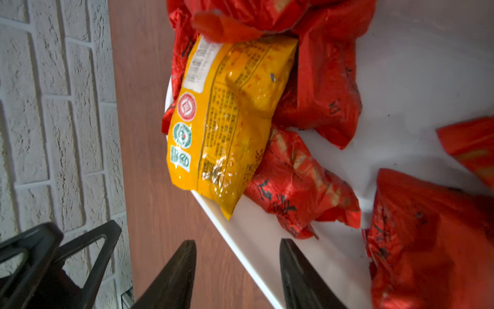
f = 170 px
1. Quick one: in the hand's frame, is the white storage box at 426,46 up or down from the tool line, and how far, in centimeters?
9.4 centimeters up
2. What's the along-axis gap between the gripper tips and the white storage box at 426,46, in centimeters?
Roughly 4.7 centimeters
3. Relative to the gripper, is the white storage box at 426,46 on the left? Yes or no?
No
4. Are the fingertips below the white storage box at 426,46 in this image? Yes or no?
Yes
